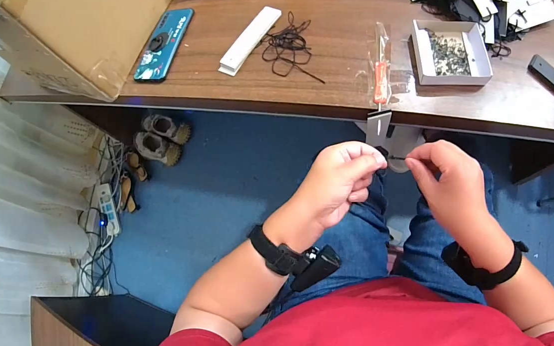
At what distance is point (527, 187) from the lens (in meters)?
0.940

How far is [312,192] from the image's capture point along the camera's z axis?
32.6 cm

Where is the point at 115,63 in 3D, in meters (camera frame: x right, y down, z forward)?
(-0.290, -0.181, 0.463)

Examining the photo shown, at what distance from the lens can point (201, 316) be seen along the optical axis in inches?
13.16

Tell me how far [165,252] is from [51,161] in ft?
2.005

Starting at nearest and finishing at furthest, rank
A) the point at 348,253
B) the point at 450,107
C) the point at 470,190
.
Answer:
the point at 470,190 → the point at 450,107 → the point at 348,253

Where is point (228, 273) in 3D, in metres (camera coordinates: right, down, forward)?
(-0.060, 0.119, 0.351)

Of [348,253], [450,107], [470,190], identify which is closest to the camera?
[470,190]

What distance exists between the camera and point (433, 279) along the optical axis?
0.447 meters

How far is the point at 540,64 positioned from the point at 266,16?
0.454m

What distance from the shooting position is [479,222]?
0.908 feet

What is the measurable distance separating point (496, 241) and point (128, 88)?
610 millimetres

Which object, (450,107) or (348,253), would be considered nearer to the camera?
(450,107)

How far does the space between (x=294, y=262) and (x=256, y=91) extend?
0.238 metres

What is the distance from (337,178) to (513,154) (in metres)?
1.045

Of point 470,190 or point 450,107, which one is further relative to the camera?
point 450,107

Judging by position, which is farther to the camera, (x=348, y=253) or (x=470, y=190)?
(x=348, y=253)

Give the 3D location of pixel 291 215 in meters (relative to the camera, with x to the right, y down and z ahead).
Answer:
(0.015, 0.046, 0.331)

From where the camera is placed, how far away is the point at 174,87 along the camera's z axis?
0.469 m

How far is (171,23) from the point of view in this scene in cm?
50.6

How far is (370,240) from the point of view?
52.2 cm

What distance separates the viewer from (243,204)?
1206 millimetres

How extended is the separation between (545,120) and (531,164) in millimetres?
850
